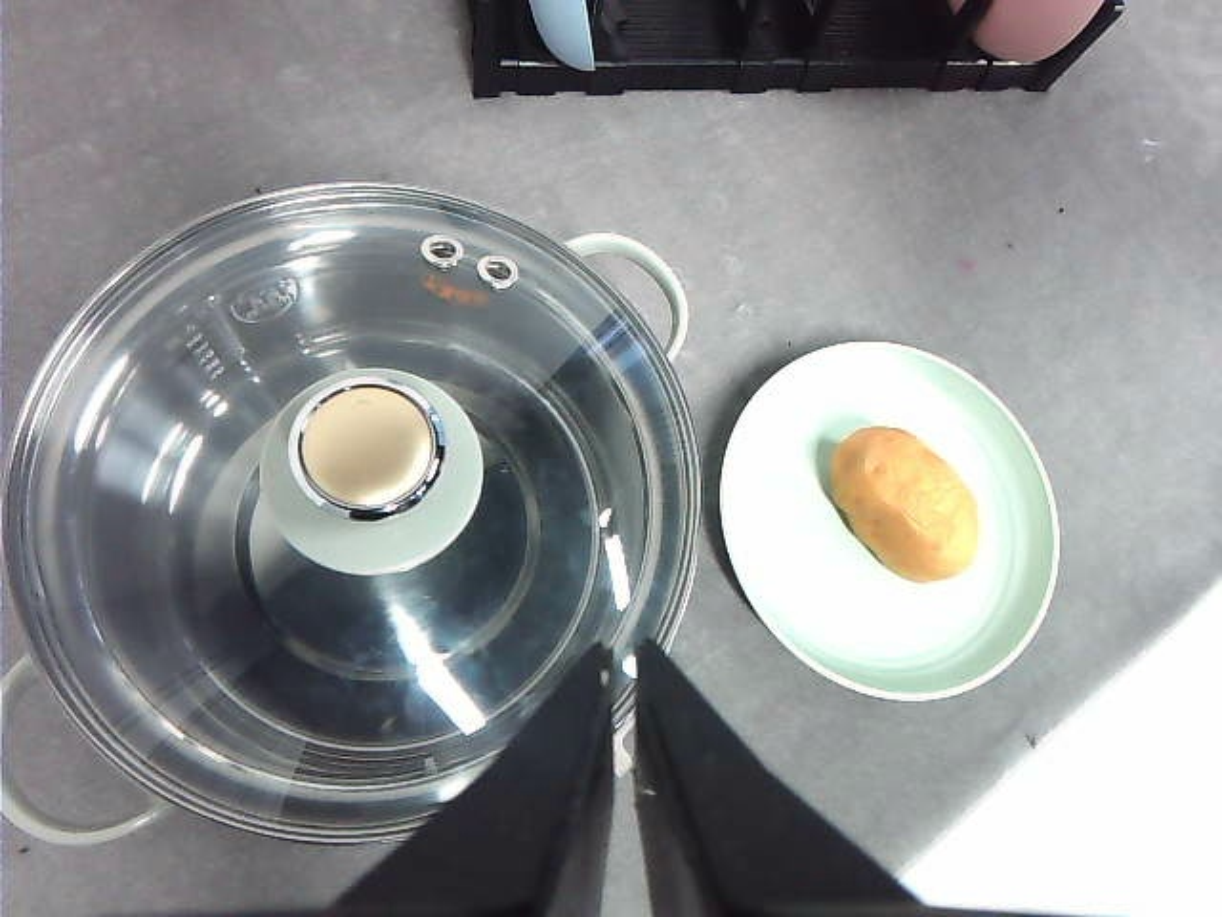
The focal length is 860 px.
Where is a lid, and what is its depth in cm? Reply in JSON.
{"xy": [354, 457], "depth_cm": 26.5}
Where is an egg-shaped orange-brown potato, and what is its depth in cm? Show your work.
Location: (909, 507)
Opposite edges: (843, 441), (966, 564)
Size in the image = √((966 − 843)² + (564 − 441)²) = 174 px
Actual size ≈ 9.0 cm
Distance from the camera = focal length × actual size / size in the image = 860 × 9.0 / 174 = 44.5 cm
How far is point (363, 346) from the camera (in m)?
0.40
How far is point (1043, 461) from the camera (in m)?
0.55
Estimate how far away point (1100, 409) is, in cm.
56.6
